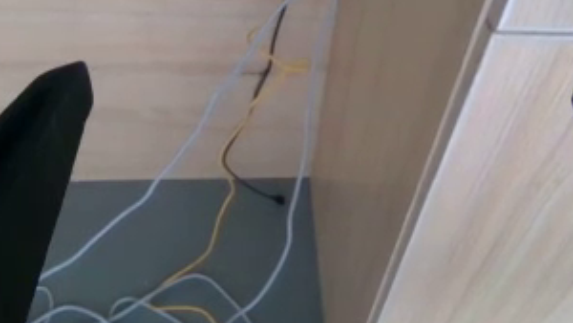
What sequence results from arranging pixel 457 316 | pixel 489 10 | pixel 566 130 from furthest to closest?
1. pixel 457 316
2. pixel 566 130
3. pixel 489 10

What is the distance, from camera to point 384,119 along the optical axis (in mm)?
680

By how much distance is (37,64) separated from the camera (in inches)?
41.23

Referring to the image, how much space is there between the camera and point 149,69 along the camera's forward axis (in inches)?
41.78

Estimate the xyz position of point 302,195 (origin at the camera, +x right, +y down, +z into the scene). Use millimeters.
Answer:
(36, 70, 1264)

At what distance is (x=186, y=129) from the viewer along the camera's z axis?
1173 mm

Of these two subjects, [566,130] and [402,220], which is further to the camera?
[402,220]

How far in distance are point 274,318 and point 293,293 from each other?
0.056 metres

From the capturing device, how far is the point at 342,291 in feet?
3.059

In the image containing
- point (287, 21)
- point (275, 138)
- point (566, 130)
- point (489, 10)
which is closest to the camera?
point (489, 10)

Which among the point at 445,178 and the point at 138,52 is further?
the point at 138,52

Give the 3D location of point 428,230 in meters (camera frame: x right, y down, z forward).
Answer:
(0.136, 0.066, 0.609)

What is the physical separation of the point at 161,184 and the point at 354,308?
550 mm

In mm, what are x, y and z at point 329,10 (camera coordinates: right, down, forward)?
(69, -227, 970)

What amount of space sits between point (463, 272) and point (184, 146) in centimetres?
66.8

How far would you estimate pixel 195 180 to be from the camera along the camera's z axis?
4.191 ft

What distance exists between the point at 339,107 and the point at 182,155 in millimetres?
406

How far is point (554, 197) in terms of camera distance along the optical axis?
22.62 inches

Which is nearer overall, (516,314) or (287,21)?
(516,314)

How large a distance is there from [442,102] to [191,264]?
0.771m

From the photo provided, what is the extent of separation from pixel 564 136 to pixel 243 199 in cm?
81.1

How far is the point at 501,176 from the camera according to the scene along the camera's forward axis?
1.792ft

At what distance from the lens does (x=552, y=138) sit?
0.509 meters
